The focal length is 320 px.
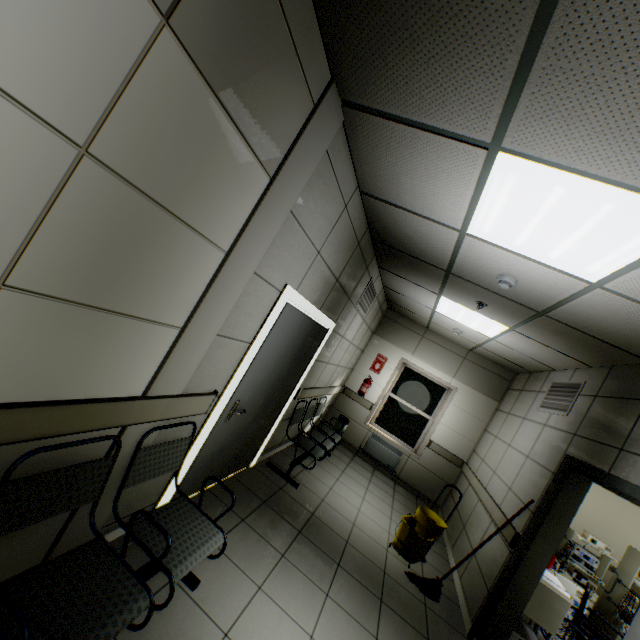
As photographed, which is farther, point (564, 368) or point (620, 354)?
point (564, 368)

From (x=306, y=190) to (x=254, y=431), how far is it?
272 centimetres

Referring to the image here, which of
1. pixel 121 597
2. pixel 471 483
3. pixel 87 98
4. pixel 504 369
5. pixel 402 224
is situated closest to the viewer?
pixel 87 98

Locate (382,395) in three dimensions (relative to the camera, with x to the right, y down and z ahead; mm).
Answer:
(1434, 1733, 7344)

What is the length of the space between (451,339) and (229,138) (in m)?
6.53

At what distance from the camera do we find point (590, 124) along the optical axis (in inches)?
52.1

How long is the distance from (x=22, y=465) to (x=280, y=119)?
6.64 ft

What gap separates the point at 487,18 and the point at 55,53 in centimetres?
142

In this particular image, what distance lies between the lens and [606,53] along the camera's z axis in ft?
3.56

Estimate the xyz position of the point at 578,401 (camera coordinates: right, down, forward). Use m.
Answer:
(3.10, 0.98, 3.83)

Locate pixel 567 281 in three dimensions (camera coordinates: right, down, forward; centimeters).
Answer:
(192, -30, 248)

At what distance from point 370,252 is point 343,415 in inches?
166

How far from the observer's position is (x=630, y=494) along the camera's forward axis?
240 cm

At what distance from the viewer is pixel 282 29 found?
143cm

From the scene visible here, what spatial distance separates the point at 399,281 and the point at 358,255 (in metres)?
1.37

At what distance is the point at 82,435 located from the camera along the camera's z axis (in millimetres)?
1584

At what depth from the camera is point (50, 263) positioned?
110cm

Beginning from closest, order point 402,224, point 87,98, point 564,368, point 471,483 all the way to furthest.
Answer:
point 87,98
point 402,224
point 564,368
point 471,483

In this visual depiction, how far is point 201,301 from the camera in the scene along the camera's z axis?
1.81 m

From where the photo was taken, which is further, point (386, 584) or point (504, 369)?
point (504, 369)

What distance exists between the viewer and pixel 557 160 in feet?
5.11

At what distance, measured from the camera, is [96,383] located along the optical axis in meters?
1.50

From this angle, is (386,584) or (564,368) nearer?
(386,584)
